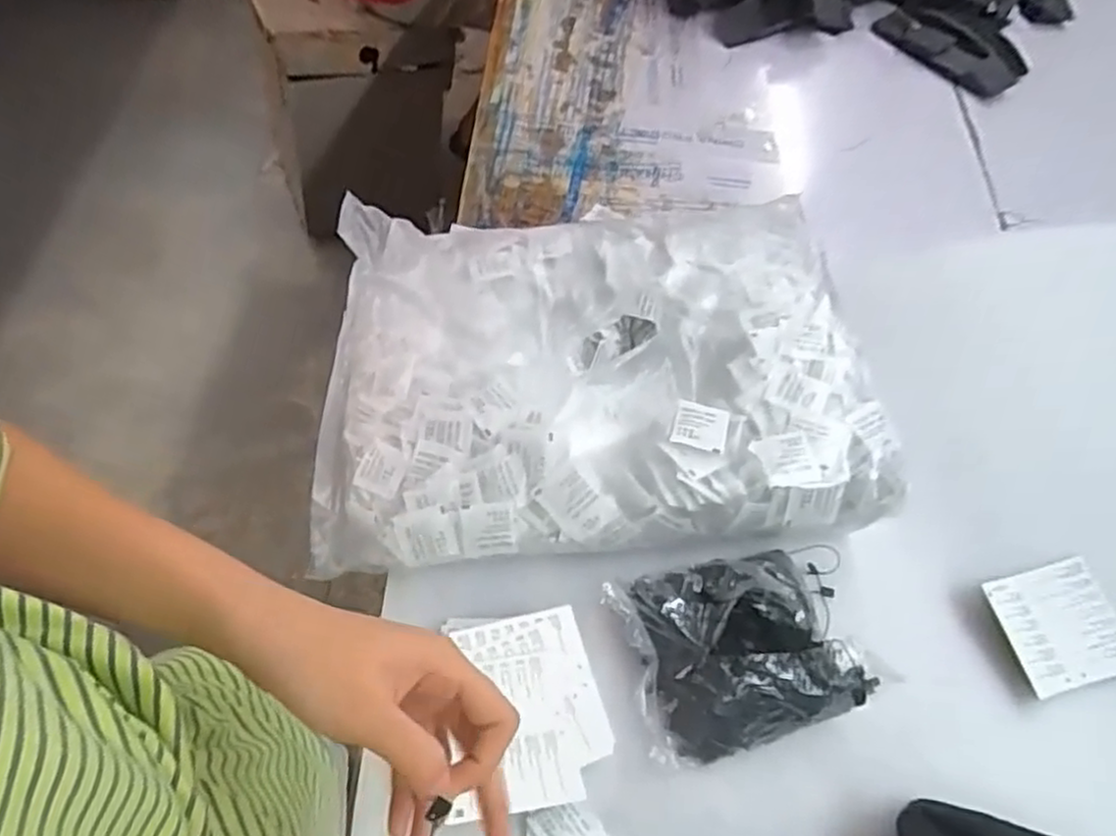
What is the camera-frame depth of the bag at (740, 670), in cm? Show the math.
Edges: (649, 722), (855, 651)
True size parallel to the image plane ~ 15.8 cm
Size in the image = sqrt((855 - 649)**2 + (722 - 651)**2) = 218 px
Focal length ~ 730 px
Distance = focal length * true size / size in the image = 730 * 15.8 / 218 = 52.9 cm
